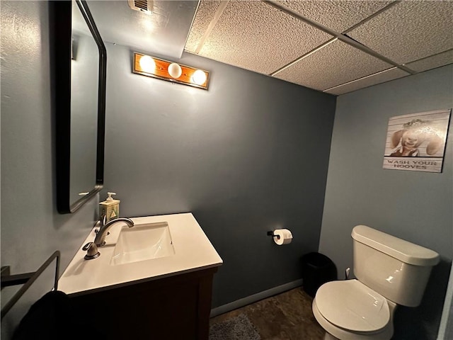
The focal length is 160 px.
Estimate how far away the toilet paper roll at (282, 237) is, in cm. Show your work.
Edges: (273, 237), (292, 237)
Physical size ≈ 19.9 cm
Size in the image = 292 - 273 = 19 px
Depth = focal length × physical size / size in the image = 160 × 19.9 / 19 = 167.6 cm
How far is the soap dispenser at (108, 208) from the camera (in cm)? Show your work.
Edges: (108, 191), (108, 221)
Physical size ≈ 19.1 cm
Size in the image = 221 - 191 = 30 px
Depth = focal length × physical size / size in the image = 160 × 19.1 / 30 = 101.9 cm
